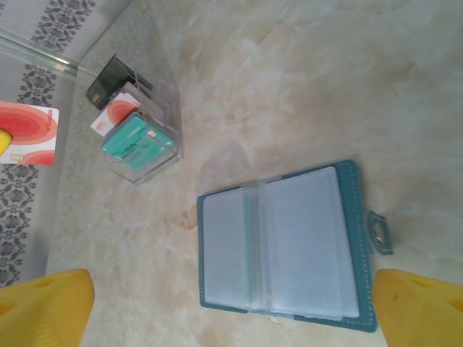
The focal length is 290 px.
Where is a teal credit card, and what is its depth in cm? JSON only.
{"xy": [135, 142], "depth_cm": 34.5}
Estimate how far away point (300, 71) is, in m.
0.24
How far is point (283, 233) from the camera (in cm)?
20.9
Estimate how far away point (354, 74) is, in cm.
20.2
